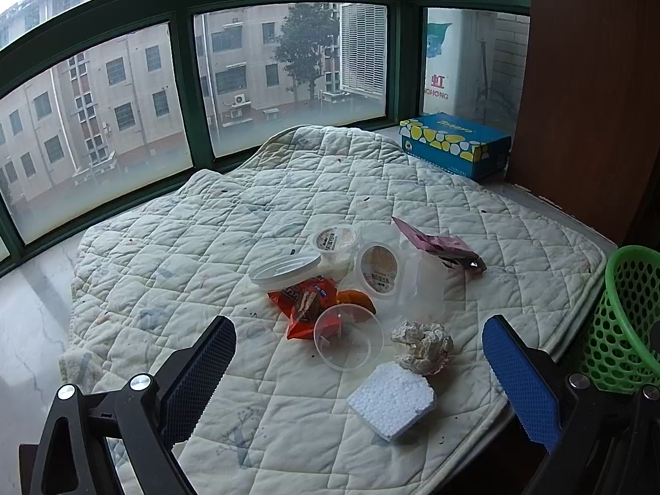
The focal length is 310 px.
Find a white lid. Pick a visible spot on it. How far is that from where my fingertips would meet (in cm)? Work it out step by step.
Where the fingertips would meet: at (355, 312), depth ≈ 13.1 cm
White lid: at (292, 272), depth ≈ 33.0 cm
Ahead = object depth - fingertip depth = 33.0 - 13.1 = 19.9 cm
Right of the fingertips ≈ -7.0 cm
Down from the fingertips ≈ 0.9 cm
Total distance = sqrt(ahead^2 + right^2 + down^2) = sqrt(19.9^2 + (-7.0)^2 + 0.9^2) = 21.1 cm
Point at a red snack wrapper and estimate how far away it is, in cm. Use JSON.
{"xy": [303, 301], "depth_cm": 32.4}
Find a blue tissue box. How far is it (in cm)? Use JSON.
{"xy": [470, 150], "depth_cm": 55.5}
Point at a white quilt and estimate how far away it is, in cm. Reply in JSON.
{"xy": [278, 460], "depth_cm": 20.8}
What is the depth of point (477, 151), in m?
0.555
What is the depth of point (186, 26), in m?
0.467
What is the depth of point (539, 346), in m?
0.284
